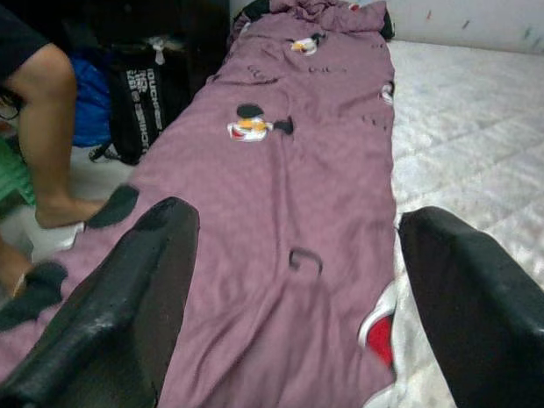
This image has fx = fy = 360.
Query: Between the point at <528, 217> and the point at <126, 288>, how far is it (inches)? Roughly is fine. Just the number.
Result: 25
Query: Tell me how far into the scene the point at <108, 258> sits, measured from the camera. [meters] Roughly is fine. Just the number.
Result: 0.07
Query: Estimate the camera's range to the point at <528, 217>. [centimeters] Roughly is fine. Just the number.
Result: 54
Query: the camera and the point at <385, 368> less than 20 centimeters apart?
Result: no
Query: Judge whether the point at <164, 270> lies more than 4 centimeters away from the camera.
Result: yes
